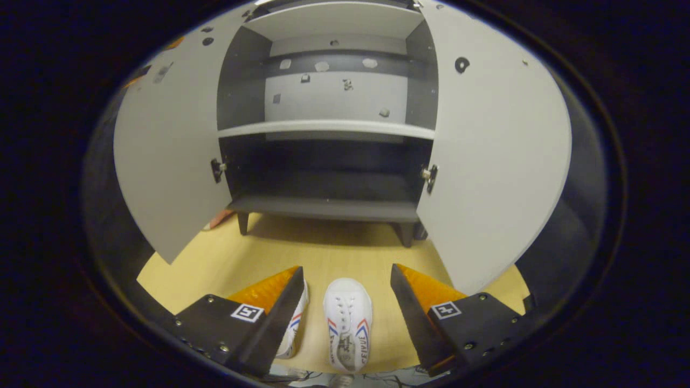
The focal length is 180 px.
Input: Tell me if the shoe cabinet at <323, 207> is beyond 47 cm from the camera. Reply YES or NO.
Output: NO
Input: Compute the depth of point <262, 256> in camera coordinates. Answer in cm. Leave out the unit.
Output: 36.3
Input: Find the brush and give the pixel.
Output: not in this picture
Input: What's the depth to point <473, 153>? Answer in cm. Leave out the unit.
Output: 18.1
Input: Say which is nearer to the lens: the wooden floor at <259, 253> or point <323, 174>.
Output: wooden floor at <259, 253>
